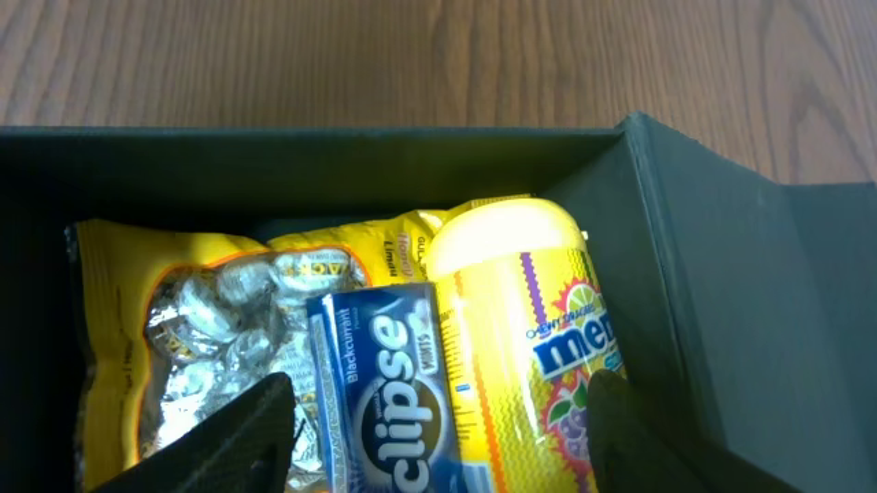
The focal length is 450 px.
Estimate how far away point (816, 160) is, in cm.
27.2
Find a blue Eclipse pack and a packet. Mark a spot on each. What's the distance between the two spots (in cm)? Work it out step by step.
Blue Eclipse pack: at (391, 451), depth ~ 12.7 cm
Packet: at (193, 317), depth ~ 14.1 cm
Gap in the image plane ~ 7.4 cm
Depth gap = 14.1 - 12.7 = 1.4 cm
Distance = sqrt(gap in the image plane**2 + depth gap**2) = sqrt(7.4**2 + 1.4**2) = 7.5 cm
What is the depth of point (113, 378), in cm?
13.1
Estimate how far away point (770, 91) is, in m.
0.28
